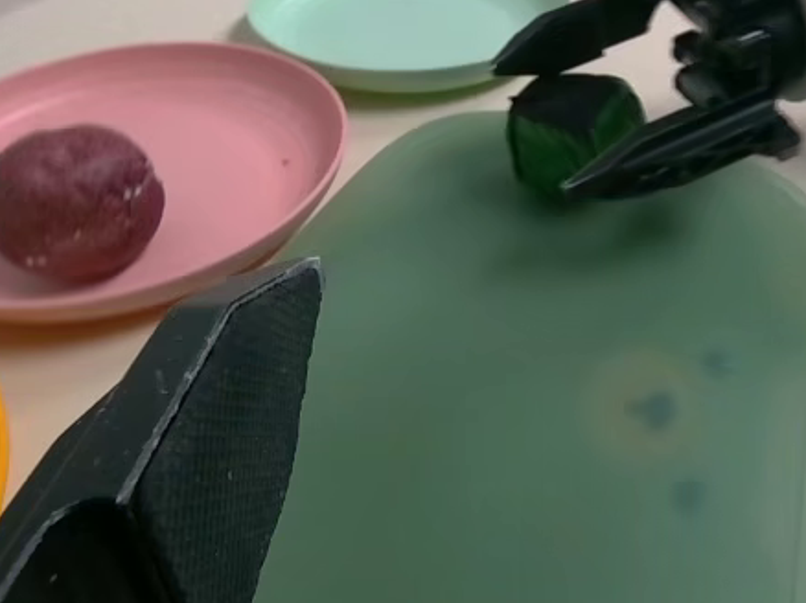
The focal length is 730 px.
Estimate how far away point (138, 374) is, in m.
0.066
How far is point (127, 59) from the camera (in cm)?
37.5
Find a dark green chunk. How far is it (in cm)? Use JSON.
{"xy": [565, 135], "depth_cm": 28.2}
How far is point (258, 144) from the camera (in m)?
0.344
